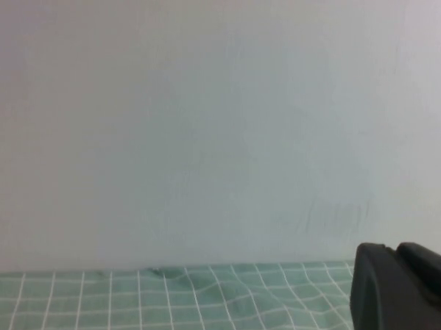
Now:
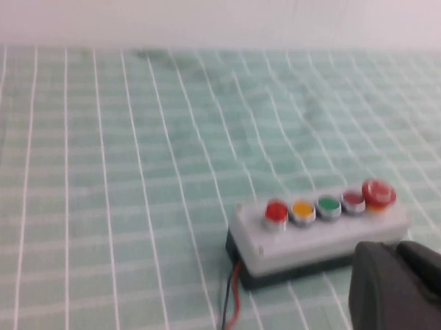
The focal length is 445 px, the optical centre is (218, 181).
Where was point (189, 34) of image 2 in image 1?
[204, 251]
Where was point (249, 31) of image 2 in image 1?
[264, 245]
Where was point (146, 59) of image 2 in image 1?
[162, 278]
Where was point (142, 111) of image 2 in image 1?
out of view
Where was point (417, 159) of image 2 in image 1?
out of view
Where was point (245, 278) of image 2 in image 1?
out of view
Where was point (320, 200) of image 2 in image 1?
out of view
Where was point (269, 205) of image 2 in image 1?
out of view
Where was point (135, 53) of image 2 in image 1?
[152, 271]
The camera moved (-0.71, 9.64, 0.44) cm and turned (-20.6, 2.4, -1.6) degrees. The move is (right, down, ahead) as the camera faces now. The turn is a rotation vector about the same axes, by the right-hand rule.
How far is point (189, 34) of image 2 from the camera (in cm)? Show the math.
Match in image 1: (204, 251)
Lens distortion: small
With the camera's turn undone = (204, 251) rotated by (20.6, -2.4, 1.6) degrees = (185, 88)
Disparity in y = 88 - 34 = 54 px
Pixels from centre = 88 - 181 = -93 px
Depth = (focal length * move down - pixels from centre * move ahead) / disparity = (445 * 9.64 - (-93) * 0.44) / 54 = (4289.8 - (-40.92)) / 54 = 4330.72 / 54 = 80.2 cm
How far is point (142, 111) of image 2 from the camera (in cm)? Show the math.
Match in image 1: out of view, so can't triangulate
Depth by eye: about 70.1 cm
